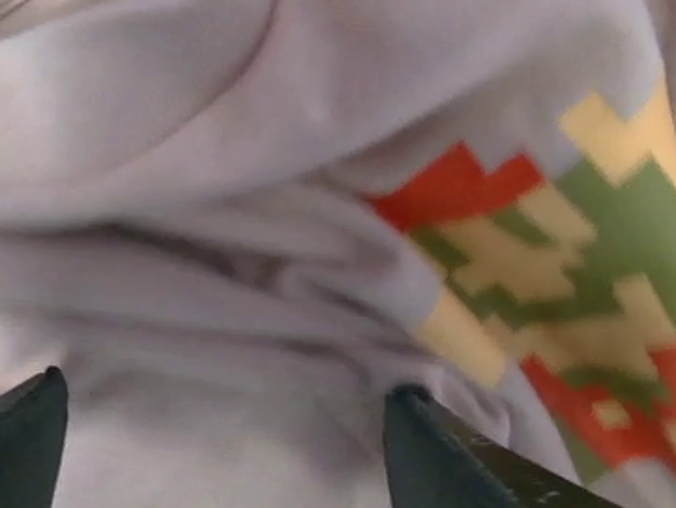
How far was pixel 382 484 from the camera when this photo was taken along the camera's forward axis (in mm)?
175

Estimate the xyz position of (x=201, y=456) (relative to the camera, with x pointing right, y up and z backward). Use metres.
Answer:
(-0.032, -0.047, -0.166)

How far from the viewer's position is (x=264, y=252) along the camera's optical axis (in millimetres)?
144

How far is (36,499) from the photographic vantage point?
0.12m

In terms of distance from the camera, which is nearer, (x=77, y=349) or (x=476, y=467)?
(x=476, y=467)

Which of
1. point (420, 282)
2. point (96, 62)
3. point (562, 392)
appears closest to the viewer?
point (96, 62)

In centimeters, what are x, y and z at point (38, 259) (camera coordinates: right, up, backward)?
(-5.8, -0.1, -13.7)

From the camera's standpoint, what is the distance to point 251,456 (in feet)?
0.55

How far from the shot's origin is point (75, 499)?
0.547ft

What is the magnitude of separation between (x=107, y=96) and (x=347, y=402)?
82mm

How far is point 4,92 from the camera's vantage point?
4.84 inches

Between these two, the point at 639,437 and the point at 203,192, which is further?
the point at 639,437

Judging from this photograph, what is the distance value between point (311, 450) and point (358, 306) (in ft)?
0.13

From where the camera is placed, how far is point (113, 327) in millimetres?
146

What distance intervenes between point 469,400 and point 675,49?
0.08m

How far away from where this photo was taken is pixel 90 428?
0.523 ft

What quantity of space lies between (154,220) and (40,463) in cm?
4.9

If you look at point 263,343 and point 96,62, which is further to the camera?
point 263,343

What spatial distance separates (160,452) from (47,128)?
80 millimetres

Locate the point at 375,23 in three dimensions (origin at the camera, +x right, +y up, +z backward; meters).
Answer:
(0.006, 0.038, -0.125)

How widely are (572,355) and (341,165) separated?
6.5 centimetres

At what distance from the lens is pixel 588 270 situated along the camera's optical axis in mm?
142

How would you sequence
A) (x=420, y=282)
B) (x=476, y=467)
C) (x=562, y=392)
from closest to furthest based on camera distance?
(x=476, y=467), (x=420, y=282), (x=562, y=392)
